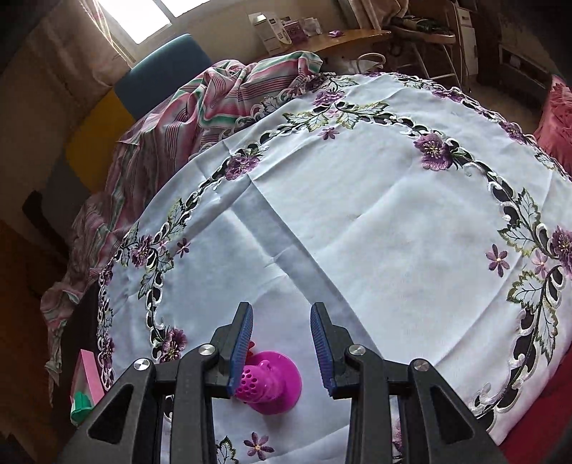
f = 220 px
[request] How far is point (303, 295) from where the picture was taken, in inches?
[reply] 7.4 inches
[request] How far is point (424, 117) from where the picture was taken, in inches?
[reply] 8.7 inches
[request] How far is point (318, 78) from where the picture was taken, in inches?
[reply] 14.7 inches
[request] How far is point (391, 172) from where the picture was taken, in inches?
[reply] 8.2 inches
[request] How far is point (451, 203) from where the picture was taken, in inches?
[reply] 6.4 inches
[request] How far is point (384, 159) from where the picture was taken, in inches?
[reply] 8.7 inches
